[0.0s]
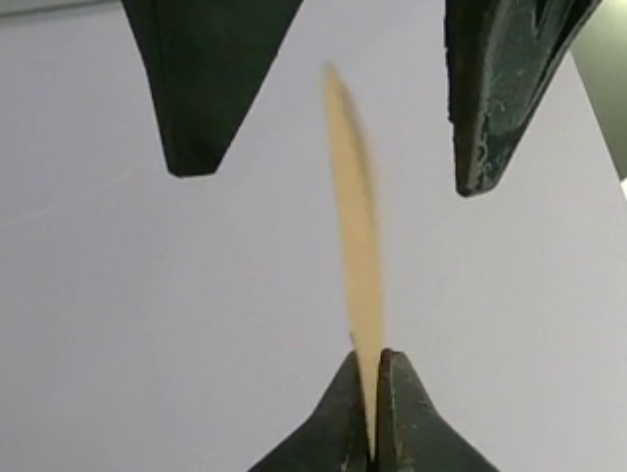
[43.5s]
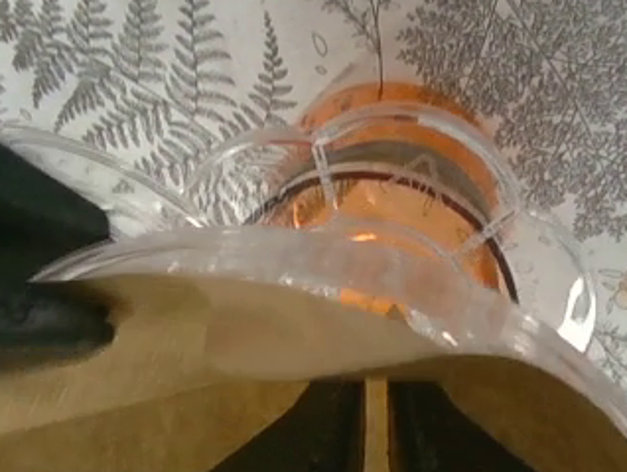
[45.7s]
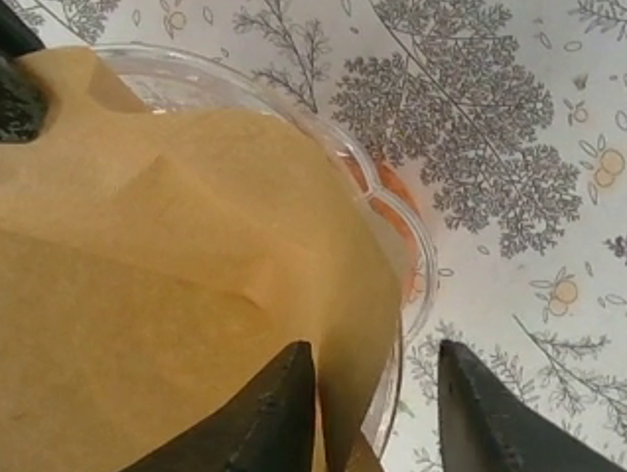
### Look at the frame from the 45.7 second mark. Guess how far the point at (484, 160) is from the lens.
Somewhere near 337 mm.

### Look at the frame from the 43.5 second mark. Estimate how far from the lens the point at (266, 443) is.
That's 94 mm.

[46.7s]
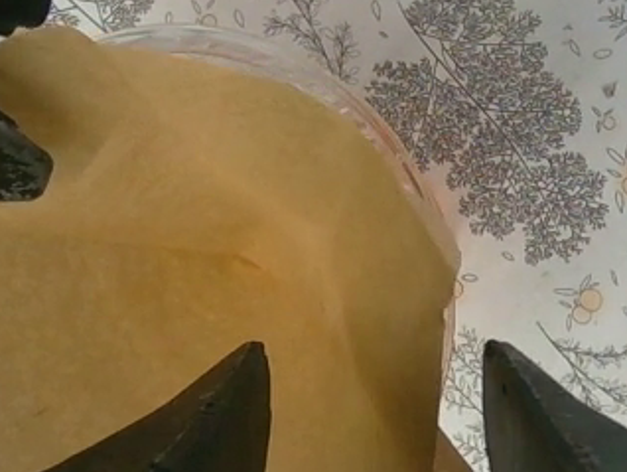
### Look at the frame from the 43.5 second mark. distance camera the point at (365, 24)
I'd say 286 mm.

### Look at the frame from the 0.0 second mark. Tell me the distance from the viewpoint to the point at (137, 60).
Roughly 783 mm from the viewpoint.

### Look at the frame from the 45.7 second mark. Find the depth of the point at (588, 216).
Approximately 331 mm.

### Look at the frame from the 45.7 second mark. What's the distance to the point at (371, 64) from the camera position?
Estimated at 344 mm.

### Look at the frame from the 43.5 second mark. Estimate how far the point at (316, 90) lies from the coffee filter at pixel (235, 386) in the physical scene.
Best guess: 203 mm.

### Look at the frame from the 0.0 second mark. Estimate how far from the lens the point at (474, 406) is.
It's 695 mm away.

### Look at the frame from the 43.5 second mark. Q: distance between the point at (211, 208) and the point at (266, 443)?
~224 mm

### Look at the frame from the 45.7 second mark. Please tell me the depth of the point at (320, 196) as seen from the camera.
Approximately 132 mm.

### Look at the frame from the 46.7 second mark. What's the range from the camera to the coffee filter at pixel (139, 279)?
I'd estimate 178 mm.

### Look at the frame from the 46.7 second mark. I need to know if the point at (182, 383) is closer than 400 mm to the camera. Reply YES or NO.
YES

